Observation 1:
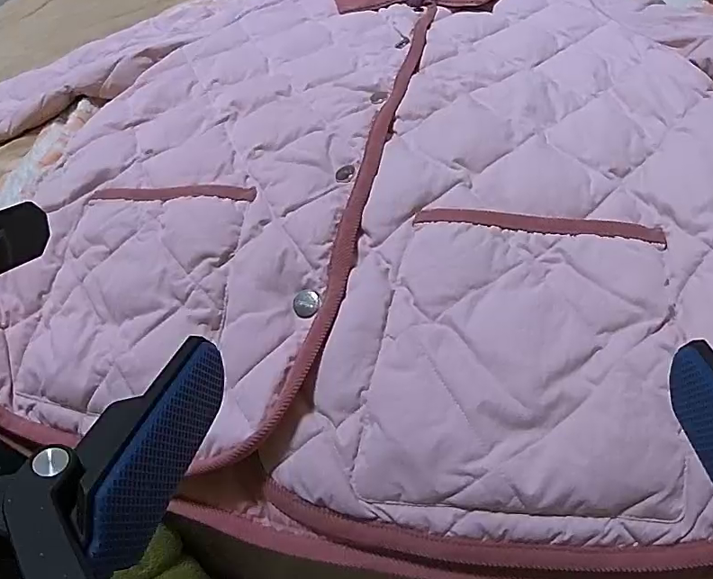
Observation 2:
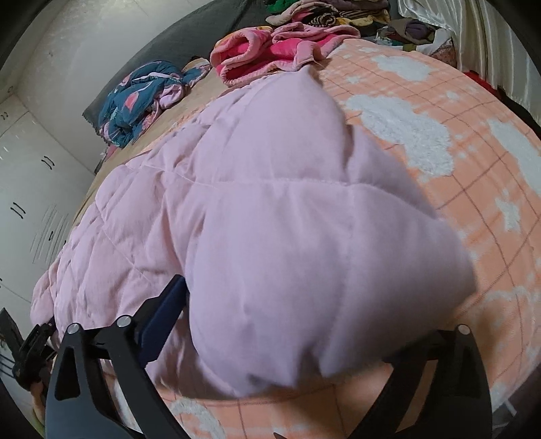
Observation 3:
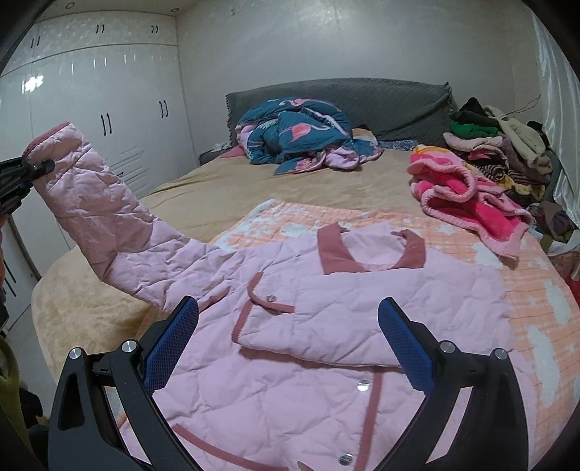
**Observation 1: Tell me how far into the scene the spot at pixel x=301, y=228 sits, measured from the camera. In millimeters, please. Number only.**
321

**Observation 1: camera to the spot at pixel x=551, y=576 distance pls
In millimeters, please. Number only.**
211

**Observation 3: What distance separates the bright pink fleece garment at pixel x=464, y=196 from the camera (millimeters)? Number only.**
499

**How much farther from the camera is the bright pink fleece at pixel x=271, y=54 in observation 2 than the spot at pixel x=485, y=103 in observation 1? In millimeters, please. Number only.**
102

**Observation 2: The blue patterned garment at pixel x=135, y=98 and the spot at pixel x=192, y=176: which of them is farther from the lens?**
blue patterned garment at pixel x=135, y=98

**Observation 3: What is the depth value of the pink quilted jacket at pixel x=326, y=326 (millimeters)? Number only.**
257

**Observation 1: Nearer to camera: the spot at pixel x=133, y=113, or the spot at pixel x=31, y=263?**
spot at pixel x=31, y=263

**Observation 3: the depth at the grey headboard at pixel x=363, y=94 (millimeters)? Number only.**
1551

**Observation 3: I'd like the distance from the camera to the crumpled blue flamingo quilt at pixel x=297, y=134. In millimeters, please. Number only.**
1091

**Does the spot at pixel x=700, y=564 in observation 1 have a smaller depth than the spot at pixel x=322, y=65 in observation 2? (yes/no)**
yes

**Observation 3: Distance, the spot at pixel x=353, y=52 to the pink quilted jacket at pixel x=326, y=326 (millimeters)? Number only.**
2269

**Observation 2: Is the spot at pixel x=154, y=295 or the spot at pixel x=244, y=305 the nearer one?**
spot at pixel x=244, y=305

